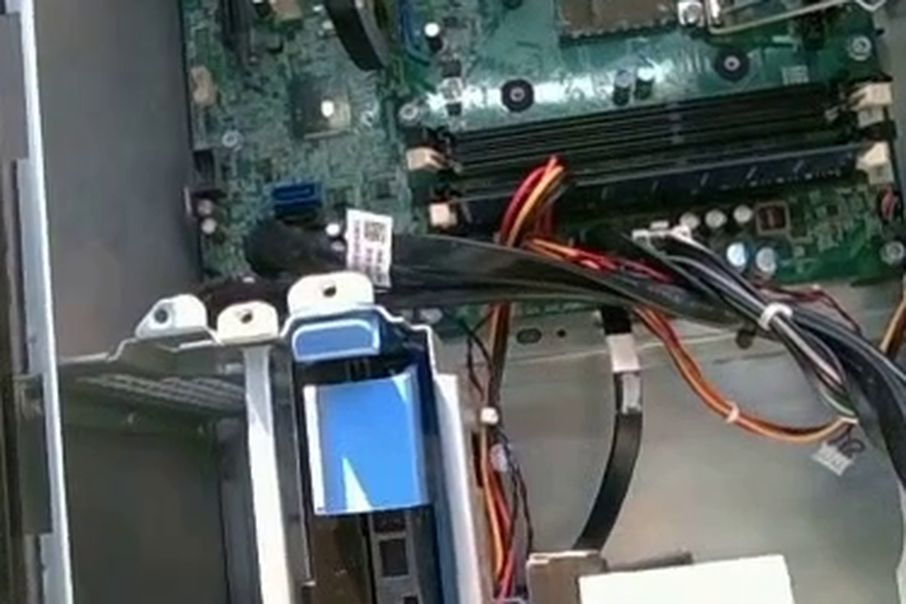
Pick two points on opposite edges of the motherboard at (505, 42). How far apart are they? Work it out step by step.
Real size ≈ 24.6 cm
Edges: (187, 42), (878, 42)
Apparent size = 878 − 187 = 691 px
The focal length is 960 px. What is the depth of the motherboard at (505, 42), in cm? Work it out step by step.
Depth = focal length × real size / apparent size = 960 × 24.6 / 691 = 34.2 cm
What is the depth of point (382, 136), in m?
0.34
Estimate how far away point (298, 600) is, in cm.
19.9
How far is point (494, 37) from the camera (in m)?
0.34
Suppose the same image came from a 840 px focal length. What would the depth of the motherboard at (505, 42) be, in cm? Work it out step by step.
Depth = focal length × real size / apparent size = 840 × 24.6 / 691 = 29.9 cm
